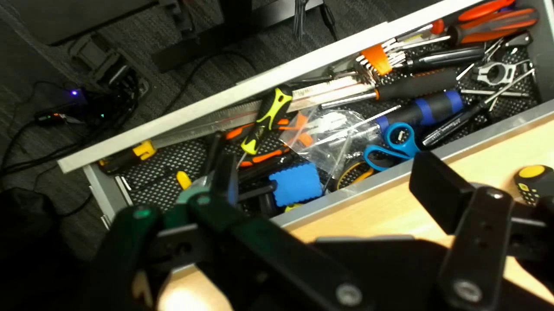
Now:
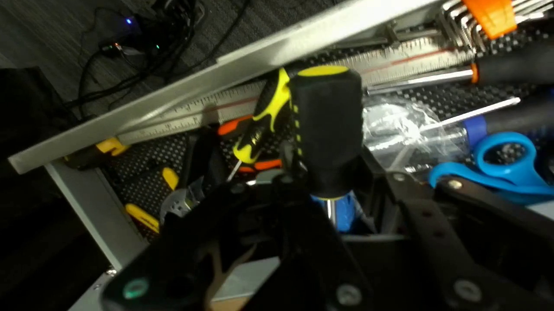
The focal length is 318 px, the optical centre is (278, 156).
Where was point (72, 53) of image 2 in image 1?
[0, 124]
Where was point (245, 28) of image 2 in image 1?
[186, 100]
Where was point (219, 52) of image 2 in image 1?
hidden
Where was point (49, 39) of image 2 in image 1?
out of view
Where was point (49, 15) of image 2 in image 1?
out of view
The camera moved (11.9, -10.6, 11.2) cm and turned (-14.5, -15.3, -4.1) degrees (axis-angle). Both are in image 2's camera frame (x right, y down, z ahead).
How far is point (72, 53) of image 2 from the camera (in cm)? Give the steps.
Match in image 1: (0, 124)
Lens distortion: small
With the camera's turn undone = (0, 124) rotated by (14.5, 15.3, 4.1) degrees = (118, 36)
Disparity in x = 118 - 72 = 46 px
Pixels from centre = 118 - 278 = -160 px
Depth = (focal length × move right - pixels from centre × move ahead) / disparity = (318 × 11.9 - (-160) × 11.2) / 46 = (3784.2 - (-1792)) / 46 = 5576.2 / 46 = 121.2 cm
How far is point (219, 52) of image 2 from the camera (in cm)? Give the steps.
Match in image 1: hidden, so can't triangulate
Estimated depth ≈ 118.7 cm
